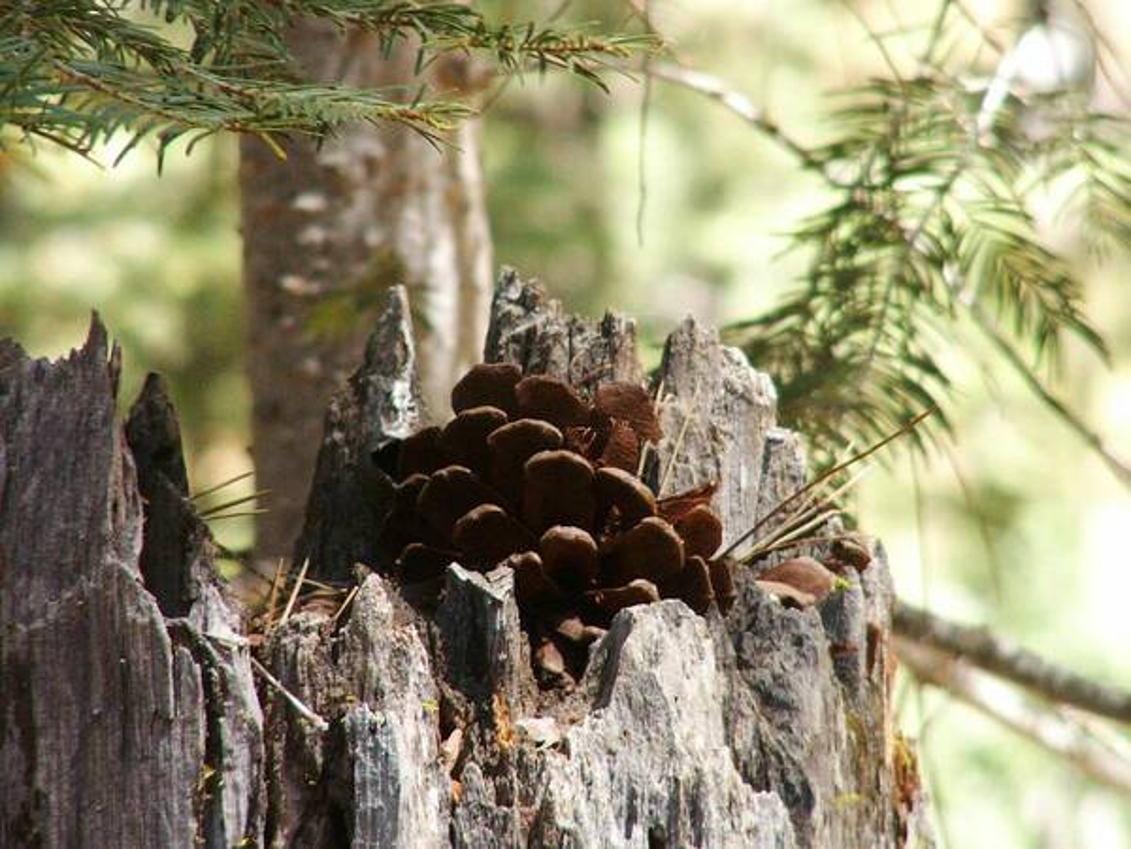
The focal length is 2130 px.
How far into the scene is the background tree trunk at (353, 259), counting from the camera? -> Somewhere near 2.22 m.
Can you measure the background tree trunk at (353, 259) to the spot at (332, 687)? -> Somewhere around 0.90 m.
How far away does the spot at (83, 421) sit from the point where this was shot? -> Somewhere near 1.38 m.
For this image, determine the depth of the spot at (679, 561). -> Looks like 1.46 m.
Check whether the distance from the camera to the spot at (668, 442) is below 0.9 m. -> No.
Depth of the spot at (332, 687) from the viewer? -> It's 1.39 m away.
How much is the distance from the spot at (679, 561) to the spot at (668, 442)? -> Straight line: 0.14 m.
